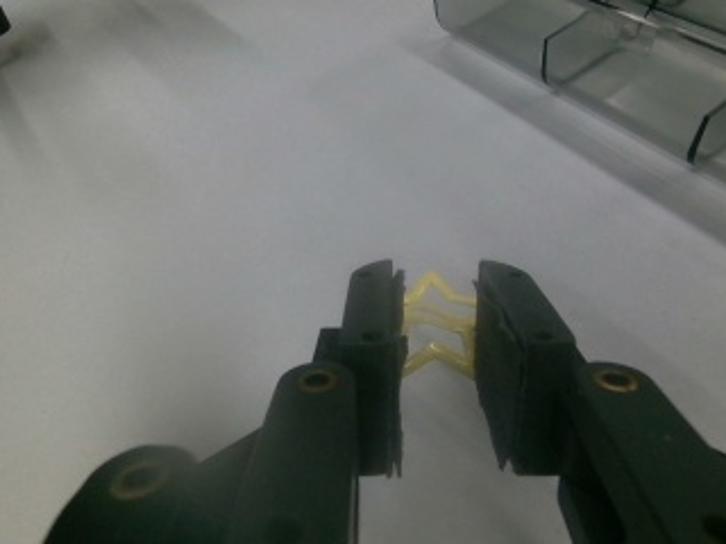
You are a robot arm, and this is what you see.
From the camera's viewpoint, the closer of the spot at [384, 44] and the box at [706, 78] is the box at [706, 78].
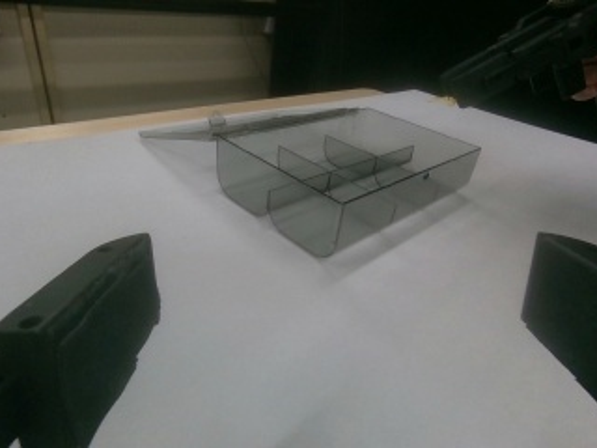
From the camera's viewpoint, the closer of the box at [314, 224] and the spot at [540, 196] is the box at [314, 224].
